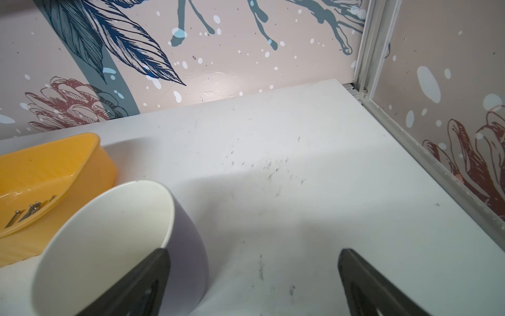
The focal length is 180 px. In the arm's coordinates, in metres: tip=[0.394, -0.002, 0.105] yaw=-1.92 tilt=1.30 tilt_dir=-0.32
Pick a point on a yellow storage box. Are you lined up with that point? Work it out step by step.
Yellow storage box: pixel (67, 168)
Spot straight below the gripper: (265, 301)
Error right in the picture ≈ -0.341 m
Error up in the picture ≈ 0.180 m
Picture right, in the arm's axes = (cos(yaw), sin(yaw)) = (cos(-1.92), sin(-1.92)) = (-0.342, -0.940)
Picture up, in the arm's axes = (-sin(yaw), cos(yaw)) = (0.940, -0.342)
Move = error right × picture right + error up × picture up = -0.341 × (-0.342, -0.940) + 0.180 × (0.940, -0.342) = (0.286, 0.259) m
New position = tip + move = (0.394, -0.002) + (0.286, 0.259) = (0.680, 0.257) m
Distance to move = √(0.286² + 0.259²) = 0.386 m
Lined up (within 0.02 m)? 0.386 ≥ 0.02, so no
